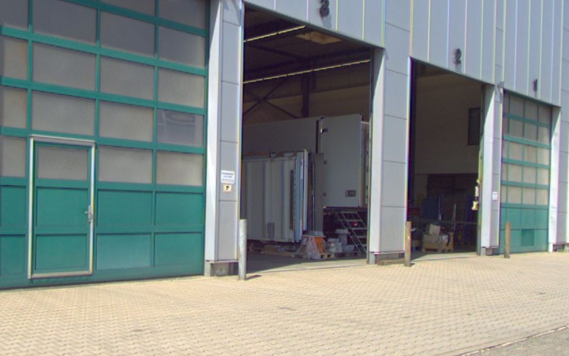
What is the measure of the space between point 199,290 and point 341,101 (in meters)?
22.4

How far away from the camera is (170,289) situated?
922 centimetres

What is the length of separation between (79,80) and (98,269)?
274cm

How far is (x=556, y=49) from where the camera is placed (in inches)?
938

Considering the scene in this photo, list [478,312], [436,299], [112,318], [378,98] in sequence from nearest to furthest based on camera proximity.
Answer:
1. [112,318]
2. [478,312]
3. [436,299]
4. [378,98]

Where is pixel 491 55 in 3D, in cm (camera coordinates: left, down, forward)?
(-560, -325, 2007)

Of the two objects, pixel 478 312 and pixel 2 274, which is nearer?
pixel 2 274

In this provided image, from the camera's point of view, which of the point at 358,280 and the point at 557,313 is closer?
the point at 557,313

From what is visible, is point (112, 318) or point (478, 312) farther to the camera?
point (478, 312)

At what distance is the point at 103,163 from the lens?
965cm

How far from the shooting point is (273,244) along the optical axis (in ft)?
57.3

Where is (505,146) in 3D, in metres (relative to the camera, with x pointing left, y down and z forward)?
(-6.27, -0.83, 21.02)

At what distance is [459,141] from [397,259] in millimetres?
12942

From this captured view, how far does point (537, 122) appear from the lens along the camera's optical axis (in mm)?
23272

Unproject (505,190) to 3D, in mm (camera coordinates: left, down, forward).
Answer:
(-6415, 419, 21354)

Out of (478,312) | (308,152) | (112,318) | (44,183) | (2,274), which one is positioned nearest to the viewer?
(112,318)

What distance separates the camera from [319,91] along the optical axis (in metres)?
31.7

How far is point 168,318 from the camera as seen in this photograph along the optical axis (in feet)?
23.7

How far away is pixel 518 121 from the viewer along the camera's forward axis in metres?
22.3

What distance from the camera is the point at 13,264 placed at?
838 centimetres

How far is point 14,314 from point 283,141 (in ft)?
45.3

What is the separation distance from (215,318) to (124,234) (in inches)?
122

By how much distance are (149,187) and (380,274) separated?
524 cm
